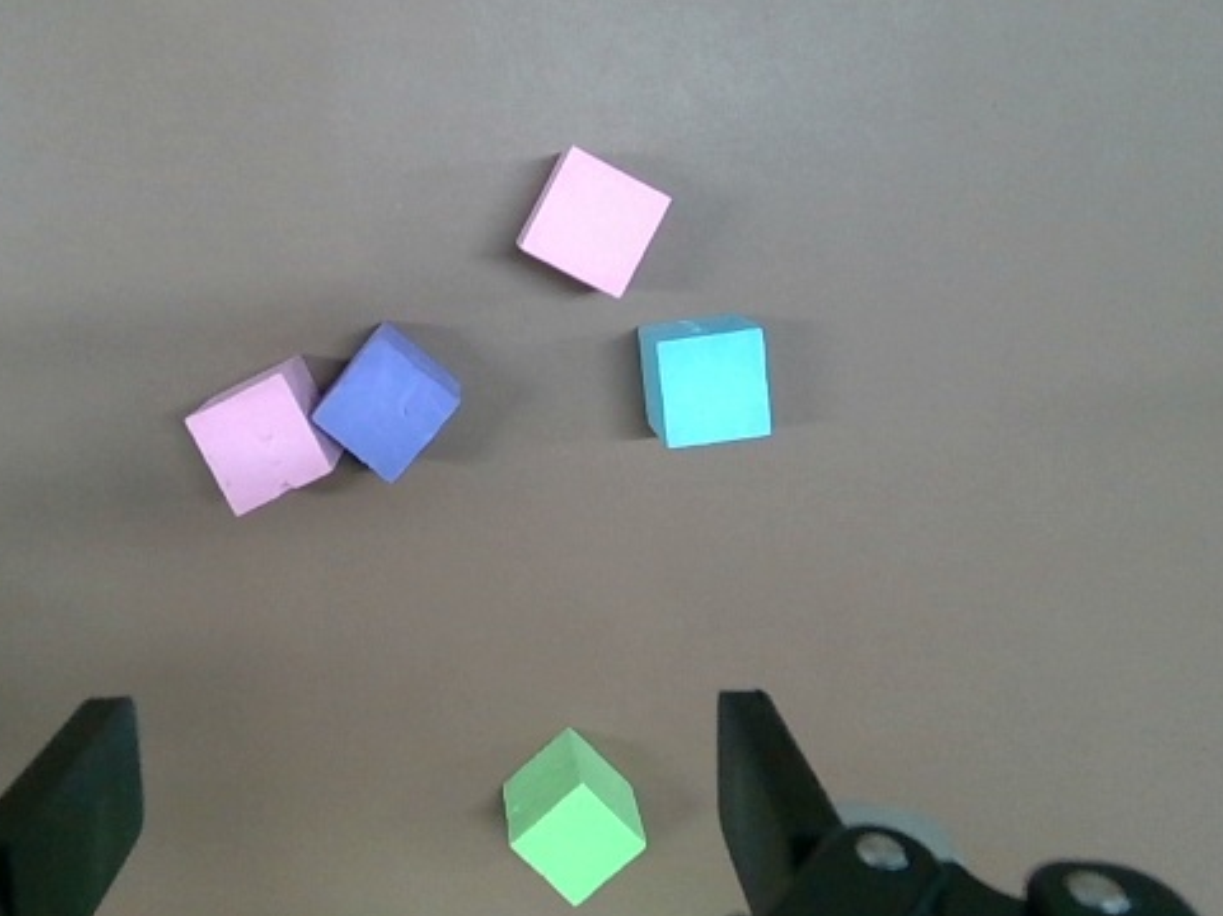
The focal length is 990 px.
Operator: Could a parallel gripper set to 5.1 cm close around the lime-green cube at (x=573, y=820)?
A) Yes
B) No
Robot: B
